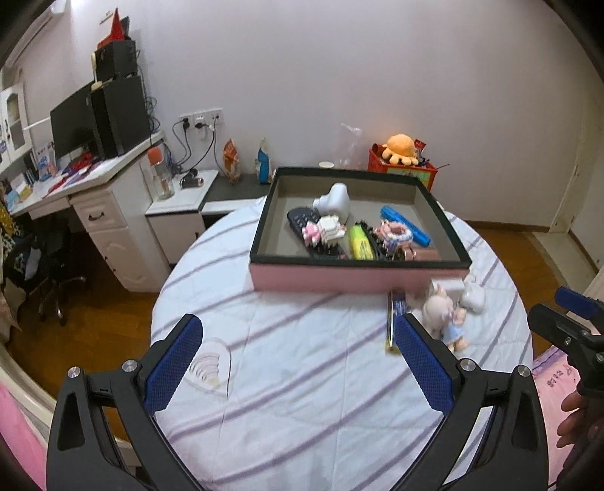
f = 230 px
Along the viewing axis, the point at <467, 163> lies beyond the point at <279, 300> by eighty-eight centimetres.
The picture puts the point at <430, 343> at a depth of eight centimetres.
As the crow flies, the point at <467, 163> to the point at <419, 88> is sixty-two centimetres.
The point at <284, 105> has a depth from the camera of one hundred centimetres.
The point at <419, 88> has a depth from the camera of eighty-nine centimetres.
The nearer to the camera, of the point at <105, 314> and the point at <343, 54>, is the point at <343, 54>.
